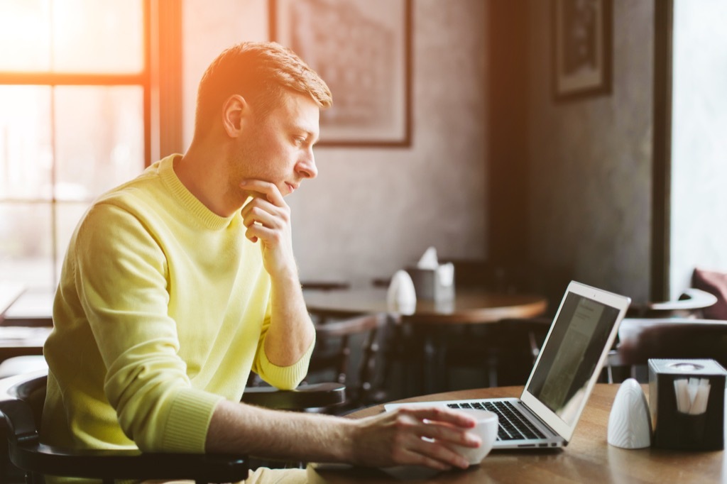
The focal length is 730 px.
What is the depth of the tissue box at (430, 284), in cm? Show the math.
Endpoints: (405, 269), (454, 269)
Physical size ≈ 23.6 cm
Size in the image = 454 − 405 = 49 px
Distance from the camera = focal length × physical size / size in the image = 730 × 23.6 / 49 = 351.6 cm
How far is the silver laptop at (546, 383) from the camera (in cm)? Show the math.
Endpoints: (417, 403), (630, 300)
Physical size ≈ 36.1 cm
Size in the image = √((630 − 417)² + (403 − 300)²) = 237 px
Distance from the camera = focal length × physical size / size in the image = 730 × 36.1 / 237 = 111.2 cm
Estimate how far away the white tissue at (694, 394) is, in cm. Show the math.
Endpoints: (692, 377), (692, 415)
Physical size ≈ 5.5 cm
Size in the image = 415 − 377 = 38 px
Distance from the camera = focal length × physical size / size in the image = 730 × 5.5 / 38 = 105.7 cm
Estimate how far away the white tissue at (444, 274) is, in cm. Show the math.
Endpoints: (447, 262), (447, 287)
Physical size ≈ 12.1 cm
Size in the image = 287 − 262 = 25 px
Distance from the camera = focal length × physical size / size in the image = 730 × 12.1 / 25 = 353.3 cm
